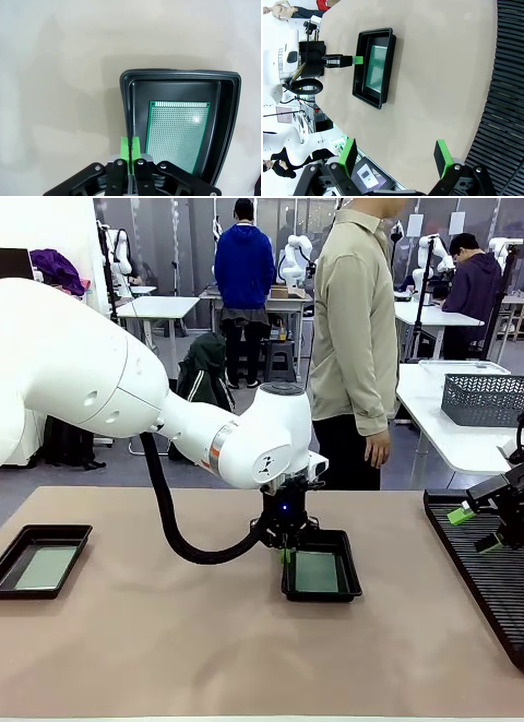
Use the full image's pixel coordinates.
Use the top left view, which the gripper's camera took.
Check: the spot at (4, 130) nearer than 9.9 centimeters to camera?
no

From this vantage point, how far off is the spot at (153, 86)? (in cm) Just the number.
15.5

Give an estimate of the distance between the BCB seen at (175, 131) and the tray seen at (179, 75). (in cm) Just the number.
7.2

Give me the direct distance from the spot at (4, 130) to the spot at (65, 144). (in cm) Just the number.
10.8

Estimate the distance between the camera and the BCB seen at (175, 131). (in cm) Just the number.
16.9

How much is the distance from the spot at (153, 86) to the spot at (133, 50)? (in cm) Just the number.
4.4

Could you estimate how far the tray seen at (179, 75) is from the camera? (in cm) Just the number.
13.2

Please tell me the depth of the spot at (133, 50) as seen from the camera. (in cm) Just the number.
15.2

